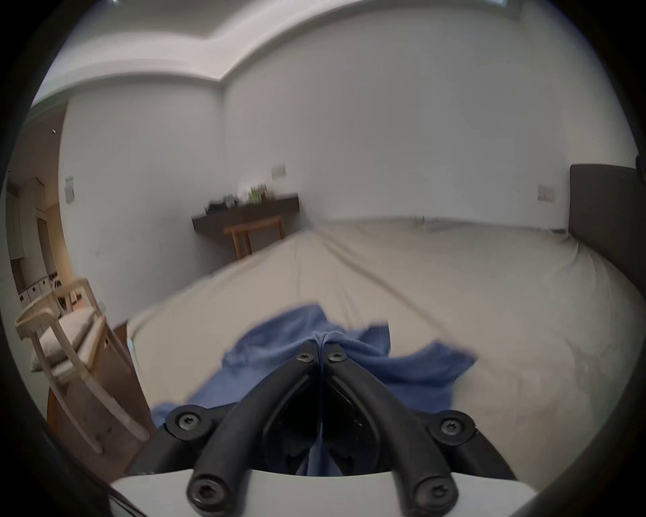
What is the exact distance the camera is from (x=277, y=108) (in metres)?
1.370

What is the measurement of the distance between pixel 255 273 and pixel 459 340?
2.097 feet

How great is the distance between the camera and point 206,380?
0.236 m

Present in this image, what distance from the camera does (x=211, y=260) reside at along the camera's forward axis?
72.42 inches

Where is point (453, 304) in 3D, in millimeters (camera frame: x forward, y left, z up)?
(341, -276, -96)

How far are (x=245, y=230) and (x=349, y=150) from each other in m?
0.938

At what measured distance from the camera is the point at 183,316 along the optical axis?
0.435m

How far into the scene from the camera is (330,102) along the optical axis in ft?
3.804

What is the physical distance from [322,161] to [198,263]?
1.550 meters

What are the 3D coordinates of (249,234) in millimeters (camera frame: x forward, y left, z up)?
(1544, 623, 213)

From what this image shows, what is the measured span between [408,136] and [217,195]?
190.6 centimetres

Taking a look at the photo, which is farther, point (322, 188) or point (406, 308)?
point (322, 188)

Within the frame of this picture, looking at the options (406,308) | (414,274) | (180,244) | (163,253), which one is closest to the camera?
(406,308)

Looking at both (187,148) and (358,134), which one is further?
(187,148)

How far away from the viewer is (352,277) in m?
0.535

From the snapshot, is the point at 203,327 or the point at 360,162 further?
the point at 360,162

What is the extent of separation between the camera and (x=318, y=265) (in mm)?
657

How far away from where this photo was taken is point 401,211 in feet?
4.142

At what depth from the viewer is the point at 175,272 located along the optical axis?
1488mm

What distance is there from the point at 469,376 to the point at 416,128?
137.1 centimetres

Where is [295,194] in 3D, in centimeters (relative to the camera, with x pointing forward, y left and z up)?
(163.1, 24.3, 57.7)

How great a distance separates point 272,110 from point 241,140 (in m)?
0.518

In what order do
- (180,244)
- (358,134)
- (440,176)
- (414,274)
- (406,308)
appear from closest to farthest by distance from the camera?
1. (406,308)
2. (414,274)
3. (440,176)
4. (358,134)
5. (180,244)
